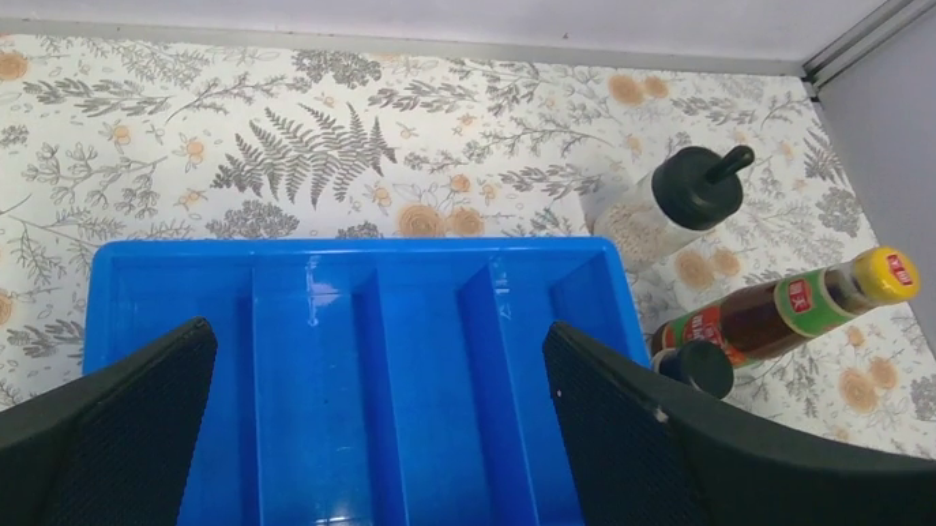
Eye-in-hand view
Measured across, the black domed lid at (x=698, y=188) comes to 66 mm.
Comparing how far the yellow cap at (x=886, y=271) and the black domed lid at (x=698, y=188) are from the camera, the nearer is the yellow cap.
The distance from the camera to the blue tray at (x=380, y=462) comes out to 393 mm.
